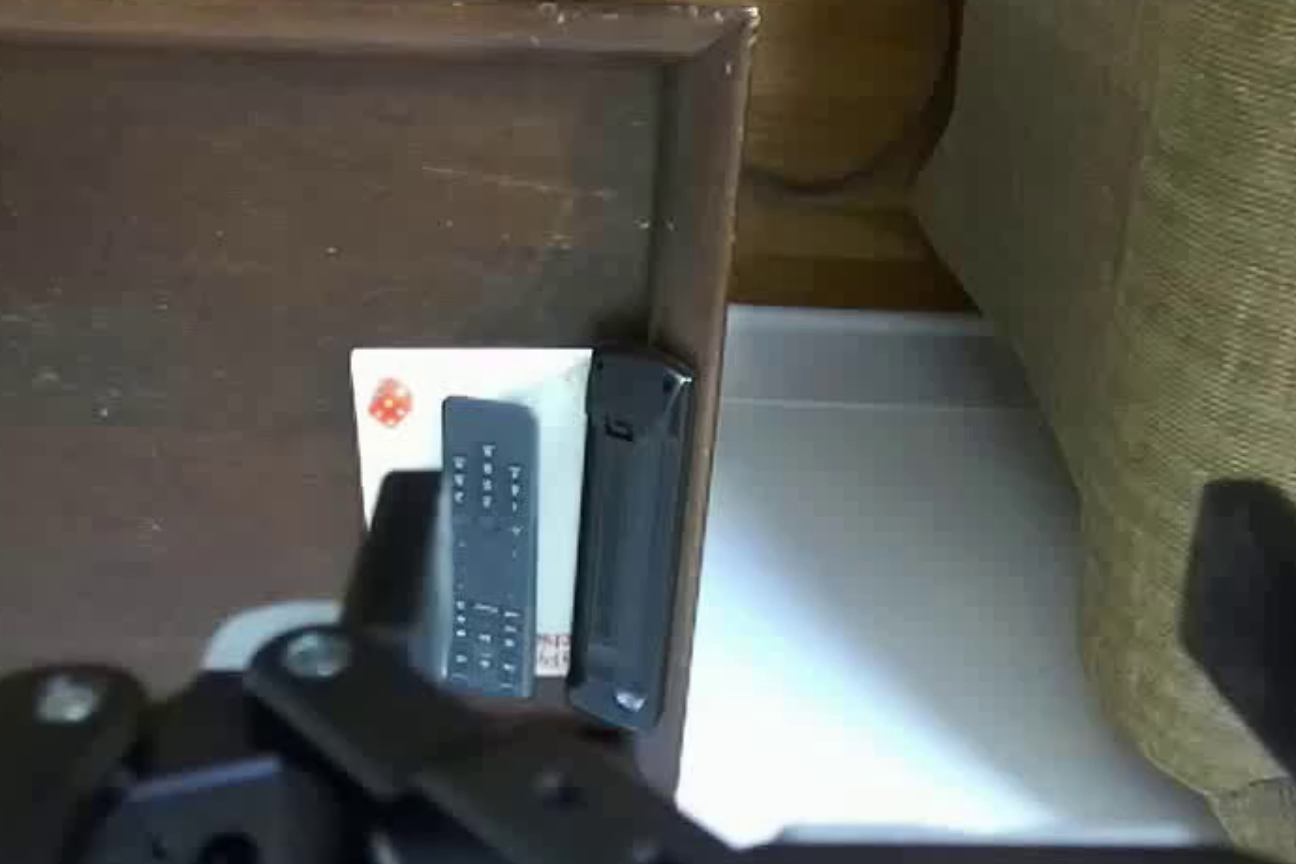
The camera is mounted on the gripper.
The span of the long black bar from edge to edge is 4.7 centimetres.
The dark remote at (487, 547) and the long black bar at (635, 528) are 7.1 centimetres apart.
From the look of it, the dark remote is 64.7 centimetres from the camera.
